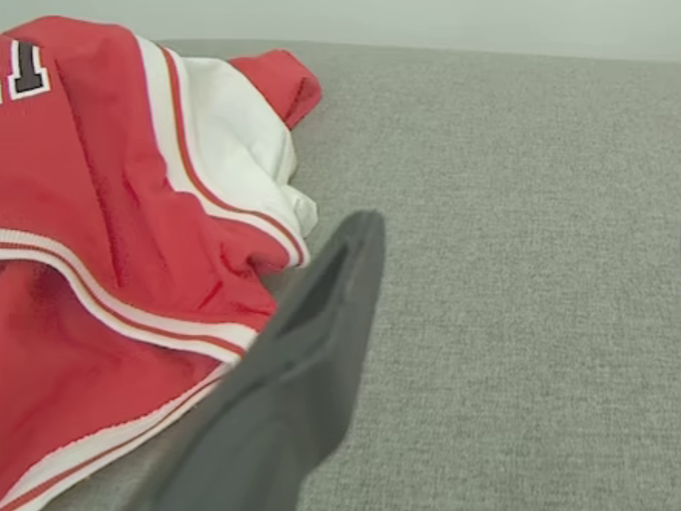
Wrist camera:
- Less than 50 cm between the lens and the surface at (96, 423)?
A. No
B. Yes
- B.
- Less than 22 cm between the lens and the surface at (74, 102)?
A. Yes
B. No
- B.
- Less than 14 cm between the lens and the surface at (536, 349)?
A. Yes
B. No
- B.
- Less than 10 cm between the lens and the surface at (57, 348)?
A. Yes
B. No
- B.
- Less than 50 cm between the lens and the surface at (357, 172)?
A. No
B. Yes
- B.
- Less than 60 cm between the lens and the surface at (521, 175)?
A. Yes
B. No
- A.
